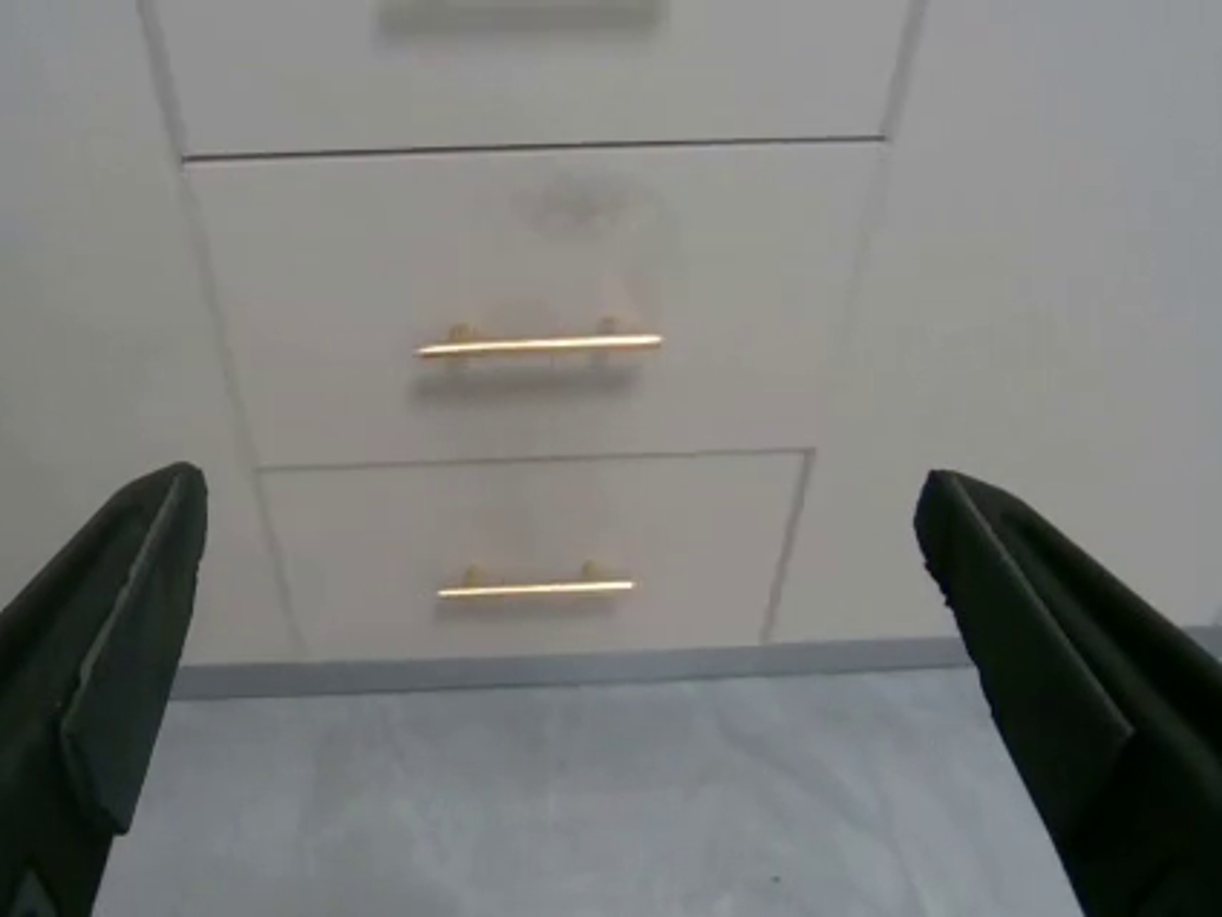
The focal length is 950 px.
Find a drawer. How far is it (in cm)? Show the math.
Pixel: (304, 73)
Endpoints: (171, 77), (892, 77)
Span in pixels = 892 - 171 = 721 px
Real span ≈ 40.2 cm
Depth = focal length × real span / span in pixels = 950 × 40.2 / 721 = 53.0 cm
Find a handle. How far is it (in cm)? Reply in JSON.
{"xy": [598, 586], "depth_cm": 79.8}
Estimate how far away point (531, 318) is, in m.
0.626
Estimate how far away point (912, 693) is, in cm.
86.9
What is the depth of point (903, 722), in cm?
84.9
